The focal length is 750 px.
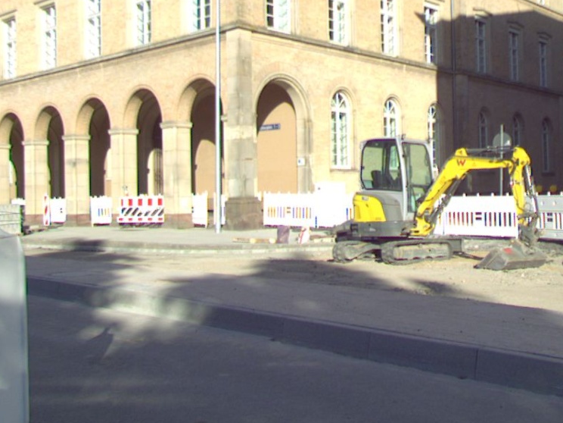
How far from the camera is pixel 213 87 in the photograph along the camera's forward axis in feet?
75.5

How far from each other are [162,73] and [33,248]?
267 inches

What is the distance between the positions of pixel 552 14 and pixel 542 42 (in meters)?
1.77

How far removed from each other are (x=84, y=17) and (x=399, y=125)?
12.5 meters

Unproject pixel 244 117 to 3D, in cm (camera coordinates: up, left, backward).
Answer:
(272, 107, -2235)

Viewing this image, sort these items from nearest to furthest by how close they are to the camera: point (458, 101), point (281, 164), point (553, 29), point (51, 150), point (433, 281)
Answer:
point (433, 281)
point (281, 164)
point (458, 101)
point (51, 150)
point (553, 29)

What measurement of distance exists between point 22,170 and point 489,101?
22.5 m

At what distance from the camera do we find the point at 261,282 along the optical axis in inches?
472

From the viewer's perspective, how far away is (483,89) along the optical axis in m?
32.5

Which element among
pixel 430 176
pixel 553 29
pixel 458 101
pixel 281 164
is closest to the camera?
pixel 430 176

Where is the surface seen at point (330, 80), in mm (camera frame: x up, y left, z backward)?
(4305, -1691, -25359)

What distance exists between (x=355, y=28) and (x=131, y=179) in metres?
9.48

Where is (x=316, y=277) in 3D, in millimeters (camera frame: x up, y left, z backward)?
(-1023, -587, -12303)

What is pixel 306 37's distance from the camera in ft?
80.3

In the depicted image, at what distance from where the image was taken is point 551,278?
1125cm

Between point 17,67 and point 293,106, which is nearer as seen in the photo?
point 293,106

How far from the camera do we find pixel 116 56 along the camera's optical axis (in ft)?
87.5

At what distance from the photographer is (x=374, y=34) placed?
27.2m

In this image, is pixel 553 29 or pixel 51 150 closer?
pixel 51 150

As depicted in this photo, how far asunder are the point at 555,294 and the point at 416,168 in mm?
5324

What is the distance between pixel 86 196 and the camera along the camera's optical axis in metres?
29.3

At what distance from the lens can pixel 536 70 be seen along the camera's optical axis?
3658cm

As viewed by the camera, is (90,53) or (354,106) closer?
(354,106)
